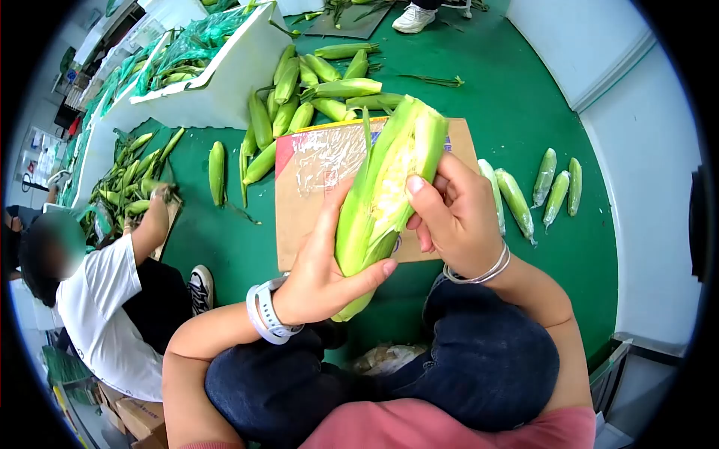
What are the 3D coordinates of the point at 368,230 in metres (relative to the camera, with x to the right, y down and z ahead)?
(0.009, 0.005, 0.177)

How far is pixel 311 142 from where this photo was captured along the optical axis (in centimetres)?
45.8

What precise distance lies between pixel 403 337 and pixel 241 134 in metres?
0.85

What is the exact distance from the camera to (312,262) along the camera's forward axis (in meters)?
0.19

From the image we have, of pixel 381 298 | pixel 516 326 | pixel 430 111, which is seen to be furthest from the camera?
pixel 381 298

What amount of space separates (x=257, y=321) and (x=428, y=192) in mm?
192

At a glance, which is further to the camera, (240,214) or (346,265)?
(240,214)

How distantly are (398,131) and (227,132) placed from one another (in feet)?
2.71

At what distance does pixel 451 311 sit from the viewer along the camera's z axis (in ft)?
1.39

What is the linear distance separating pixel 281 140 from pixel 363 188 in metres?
0.39

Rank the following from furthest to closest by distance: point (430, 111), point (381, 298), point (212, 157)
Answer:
point (212, 157)
point (381, 298)
point (430, 111)

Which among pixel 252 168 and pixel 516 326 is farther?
pixel 252 168

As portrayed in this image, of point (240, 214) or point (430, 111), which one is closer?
point (430, 111)

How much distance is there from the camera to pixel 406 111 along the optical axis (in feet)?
0.50

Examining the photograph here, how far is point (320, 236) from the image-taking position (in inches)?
7.46

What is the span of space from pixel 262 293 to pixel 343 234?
102 millimetres

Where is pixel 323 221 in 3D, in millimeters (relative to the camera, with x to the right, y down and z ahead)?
(-28, -3, 191)

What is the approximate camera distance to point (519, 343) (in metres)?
0.15

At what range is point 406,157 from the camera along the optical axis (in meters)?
0.16

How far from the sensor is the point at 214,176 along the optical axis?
2.140 feet

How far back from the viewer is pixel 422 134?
153 millimetres

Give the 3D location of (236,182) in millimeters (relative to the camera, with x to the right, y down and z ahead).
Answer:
(-407, -141, 693)

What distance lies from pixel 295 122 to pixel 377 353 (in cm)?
69.1
